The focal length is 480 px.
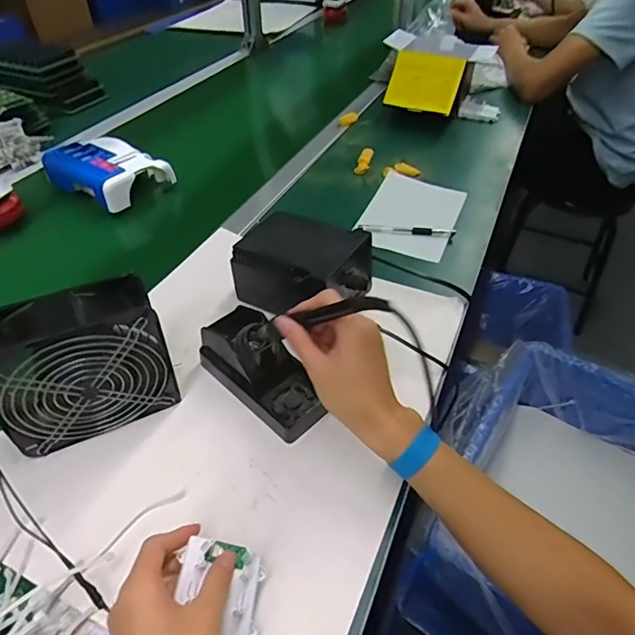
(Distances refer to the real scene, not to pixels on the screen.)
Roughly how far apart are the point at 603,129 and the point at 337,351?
108.1 cm

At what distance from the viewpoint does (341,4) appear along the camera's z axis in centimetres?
151.1

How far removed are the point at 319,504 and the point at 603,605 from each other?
9.02 inches

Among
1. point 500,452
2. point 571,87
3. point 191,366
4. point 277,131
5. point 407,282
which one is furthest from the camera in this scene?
point 277,131

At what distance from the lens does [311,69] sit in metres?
1.85

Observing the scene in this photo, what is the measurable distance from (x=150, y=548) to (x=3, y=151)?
80.0cm

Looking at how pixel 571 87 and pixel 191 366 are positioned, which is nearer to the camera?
pixel 191 366

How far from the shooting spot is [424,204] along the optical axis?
0.83 m

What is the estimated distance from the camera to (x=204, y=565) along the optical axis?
36.0cm

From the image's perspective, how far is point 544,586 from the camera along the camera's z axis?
14.48 inches

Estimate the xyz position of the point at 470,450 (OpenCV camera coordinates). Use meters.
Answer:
(0.209, 0.182, 0.651)

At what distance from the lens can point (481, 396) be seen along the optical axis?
28.53 inches

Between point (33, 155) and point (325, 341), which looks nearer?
point (325, 341)

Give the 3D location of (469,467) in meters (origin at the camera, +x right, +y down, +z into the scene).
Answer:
(0.129, 0.127, 0.404)

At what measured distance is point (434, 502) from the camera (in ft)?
1.32

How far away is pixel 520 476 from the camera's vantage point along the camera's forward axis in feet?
2.82

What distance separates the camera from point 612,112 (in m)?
1.08

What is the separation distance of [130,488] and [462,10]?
1.49 meters

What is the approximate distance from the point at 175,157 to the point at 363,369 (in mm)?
1343

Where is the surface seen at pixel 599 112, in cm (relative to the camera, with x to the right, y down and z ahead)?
(66.2, -48.1, 111.9)

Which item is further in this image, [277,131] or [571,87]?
[277,131]

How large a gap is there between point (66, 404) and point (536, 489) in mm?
784

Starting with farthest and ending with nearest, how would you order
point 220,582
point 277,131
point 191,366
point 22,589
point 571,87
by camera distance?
point 277,131
point 571,87
point 191,366
point 22,589
point 220,582
